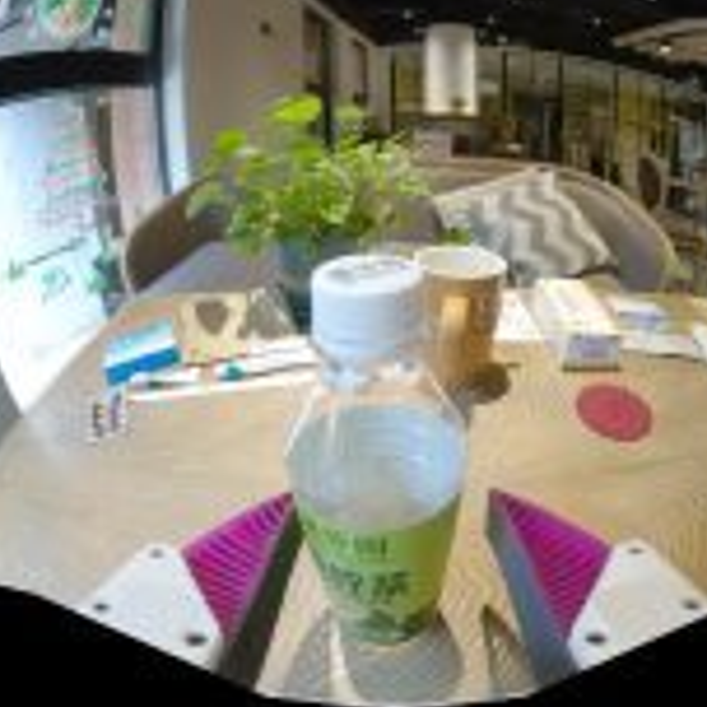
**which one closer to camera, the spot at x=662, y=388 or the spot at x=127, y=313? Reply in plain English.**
Of the two, the spot at x=662, y=388 and the spot at x=127, y=313, the one nearest the camera is the spot at x=662, y=388.

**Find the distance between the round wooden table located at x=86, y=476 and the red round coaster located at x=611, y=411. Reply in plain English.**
The vector from the round wooden table located at x=86, y=476 to the red round coaster located at x=611, y=411 has a length of 52.5 cm.

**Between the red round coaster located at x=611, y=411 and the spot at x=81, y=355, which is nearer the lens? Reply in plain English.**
In this photo, of the spot at x=81, y=355 and the red round coaster located at x=611, y=411, the one closer to the camera is the red round coaster located at x=611, y=411.

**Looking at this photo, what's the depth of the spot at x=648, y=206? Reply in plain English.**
The estimated depth of the spot at x=648, y=206 from the camera is 226.7 cm.

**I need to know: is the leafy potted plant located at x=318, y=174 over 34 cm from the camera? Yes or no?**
Yes

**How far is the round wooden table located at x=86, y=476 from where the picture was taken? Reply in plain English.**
From where the picture was taken, the round wooden table located at x=86, y=476 is about 31.3 cm away.

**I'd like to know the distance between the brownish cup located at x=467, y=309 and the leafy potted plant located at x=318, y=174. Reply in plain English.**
The actual distance between the brownish cup located at x=467, y=309 and the leafy potted plant located at x=318, y=174 is close to 25.5 cm.

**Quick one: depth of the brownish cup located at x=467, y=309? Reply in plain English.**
The estimated depth of the brownish cup located at x=467, y=309 from the camera is 34.5 cm.

